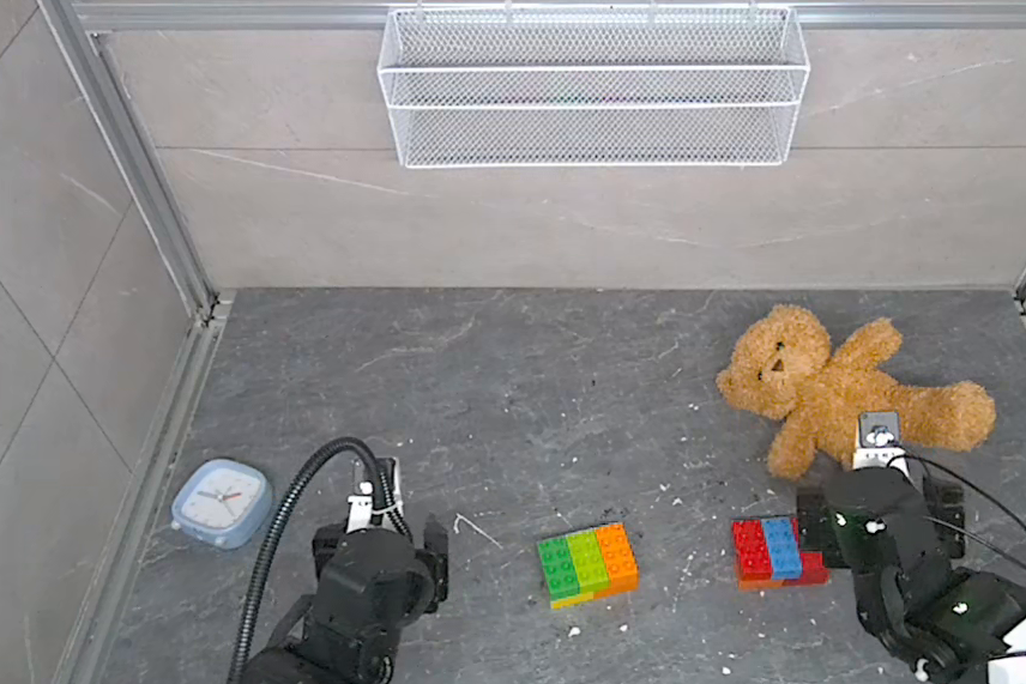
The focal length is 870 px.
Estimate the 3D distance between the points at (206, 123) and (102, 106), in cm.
11.1
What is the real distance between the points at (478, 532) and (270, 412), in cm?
32.5
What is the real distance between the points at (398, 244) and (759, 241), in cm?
49.3
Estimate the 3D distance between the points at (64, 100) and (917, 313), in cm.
109.2
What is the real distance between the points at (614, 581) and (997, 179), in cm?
71.2
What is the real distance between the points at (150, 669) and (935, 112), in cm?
107.7
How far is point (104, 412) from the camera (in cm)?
102.8
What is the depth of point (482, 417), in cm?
110.2
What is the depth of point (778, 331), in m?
1.05
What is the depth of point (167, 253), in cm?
116.7
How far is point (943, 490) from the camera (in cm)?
75.5
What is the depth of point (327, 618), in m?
0.62
